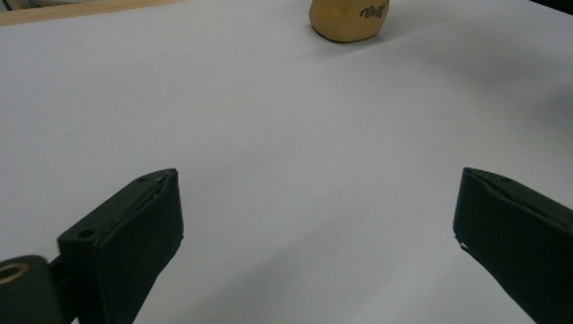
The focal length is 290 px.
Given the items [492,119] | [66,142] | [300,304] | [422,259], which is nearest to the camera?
[300,304]

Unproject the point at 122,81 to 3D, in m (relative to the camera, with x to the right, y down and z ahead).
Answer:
(-0.133, -0.065, 0.236)

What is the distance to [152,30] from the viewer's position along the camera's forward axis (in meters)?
0.300

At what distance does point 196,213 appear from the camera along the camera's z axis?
161 millimetres

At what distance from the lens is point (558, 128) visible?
0.246m

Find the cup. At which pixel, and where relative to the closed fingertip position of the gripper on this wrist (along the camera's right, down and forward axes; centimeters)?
[347,14], offset (5.2, -15.6, 18.0)

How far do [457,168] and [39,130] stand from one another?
0.284 m

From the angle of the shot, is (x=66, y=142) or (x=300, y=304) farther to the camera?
(x=66, y=142)

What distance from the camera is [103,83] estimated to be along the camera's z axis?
23.3cm

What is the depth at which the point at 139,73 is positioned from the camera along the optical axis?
24.6cm

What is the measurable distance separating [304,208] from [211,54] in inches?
7.33

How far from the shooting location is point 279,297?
0.443ft

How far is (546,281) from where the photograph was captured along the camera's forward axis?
62 millimetres

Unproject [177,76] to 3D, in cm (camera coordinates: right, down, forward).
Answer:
(-9.2, -7.3, 24.8)

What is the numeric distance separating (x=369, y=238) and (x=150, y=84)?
203 mm

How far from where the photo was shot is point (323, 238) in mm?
158

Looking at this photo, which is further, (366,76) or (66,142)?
(366,76)

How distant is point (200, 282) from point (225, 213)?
0.126 feet
